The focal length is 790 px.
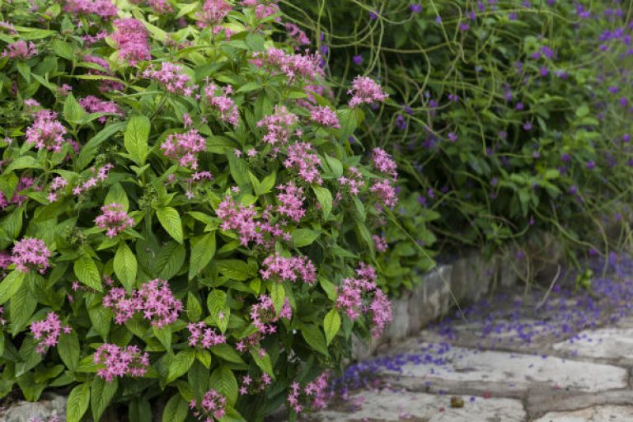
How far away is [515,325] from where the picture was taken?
402cm

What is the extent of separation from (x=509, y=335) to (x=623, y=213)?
129 centimetres

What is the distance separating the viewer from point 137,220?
6.44ft

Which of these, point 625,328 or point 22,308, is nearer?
point 22,308

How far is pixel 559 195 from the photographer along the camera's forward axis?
14.5 ft

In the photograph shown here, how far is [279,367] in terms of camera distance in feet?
7.32

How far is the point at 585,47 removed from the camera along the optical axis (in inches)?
187

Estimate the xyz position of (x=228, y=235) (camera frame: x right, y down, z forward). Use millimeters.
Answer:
(-216, 60, 1940)

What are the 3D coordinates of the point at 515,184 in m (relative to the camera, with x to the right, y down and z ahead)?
(1.04, -0.14, 4.10)

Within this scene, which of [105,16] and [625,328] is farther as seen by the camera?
[625,328]

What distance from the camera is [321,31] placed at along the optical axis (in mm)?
3391

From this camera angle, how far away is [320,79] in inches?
105

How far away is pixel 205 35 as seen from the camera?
2406mm

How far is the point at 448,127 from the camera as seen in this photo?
3.85m

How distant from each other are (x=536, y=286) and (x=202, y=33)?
2.77m

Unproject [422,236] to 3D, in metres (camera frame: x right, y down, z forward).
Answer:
(0.51, 0.12, 3.78)

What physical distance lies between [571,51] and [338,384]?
8.02 feet

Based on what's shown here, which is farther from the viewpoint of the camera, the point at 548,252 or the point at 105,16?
the point at 548,252

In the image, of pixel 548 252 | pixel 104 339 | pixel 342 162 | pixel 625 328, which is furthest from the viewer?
pixel 548 252

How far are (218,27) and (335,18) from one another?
3.81 feet

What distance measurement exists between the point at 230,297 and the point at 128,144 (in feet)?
1.53

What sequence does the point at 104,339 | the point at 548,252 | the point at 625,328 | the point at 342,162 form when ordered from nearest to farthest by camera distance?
the point at 104,339
the point at 342,162
the point at 625,328
the point at 548,252

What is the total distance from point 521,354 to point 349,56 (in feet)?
5.17
